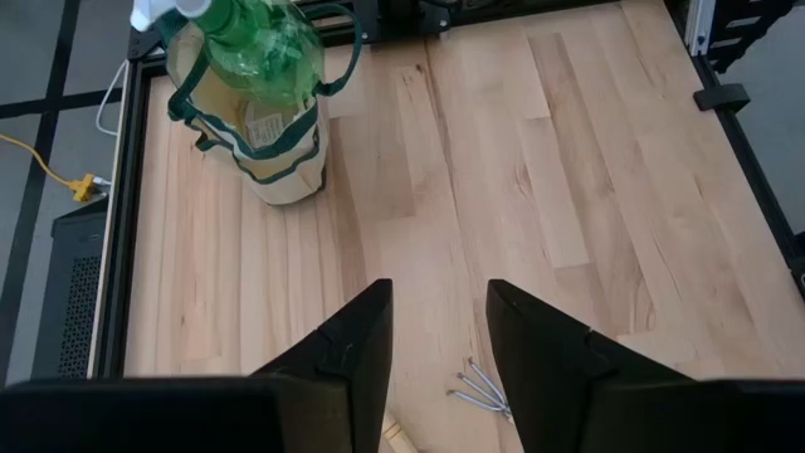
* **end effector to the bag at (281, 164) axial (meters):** 0.28
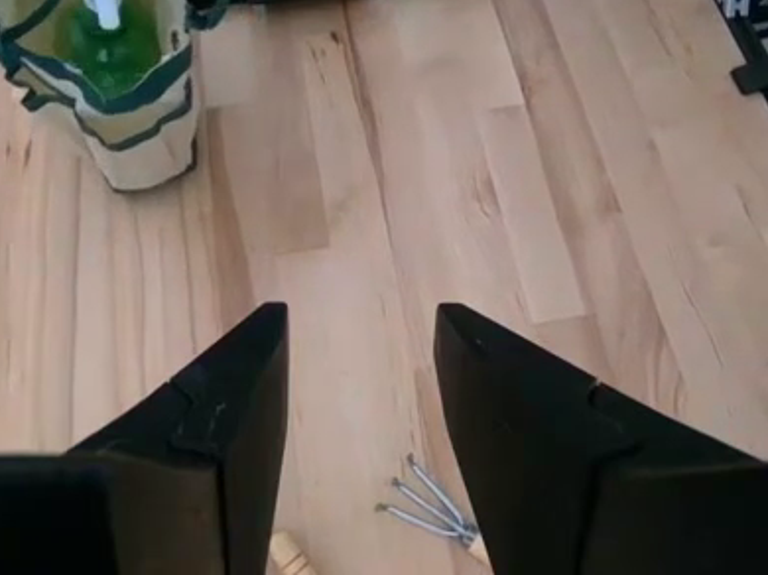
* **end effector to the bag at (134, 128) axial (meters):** 0.34
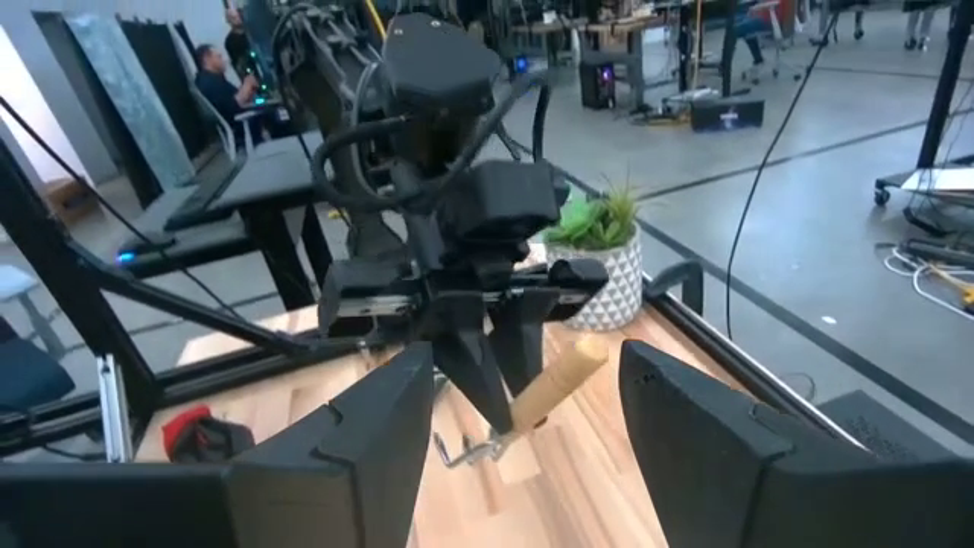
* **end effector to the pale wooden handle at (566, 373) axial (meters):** 0.09
